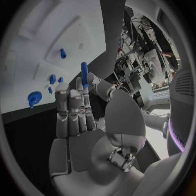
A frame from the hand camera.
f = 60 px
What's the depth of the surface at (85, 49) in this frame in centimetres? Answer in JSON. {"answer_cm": 14.7}
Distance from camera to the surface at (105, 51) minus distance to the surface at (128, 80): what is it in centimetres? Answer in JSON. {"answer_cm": -86.2}
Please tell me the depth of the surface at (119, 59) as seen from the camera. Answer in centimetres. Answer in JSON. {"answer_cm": 105.4}
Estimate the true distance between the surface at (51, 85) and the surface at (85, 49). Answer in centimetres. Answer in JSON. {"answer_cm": 16.9}
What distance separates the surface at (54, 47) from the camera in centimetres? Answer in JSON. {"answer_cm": 8.2}
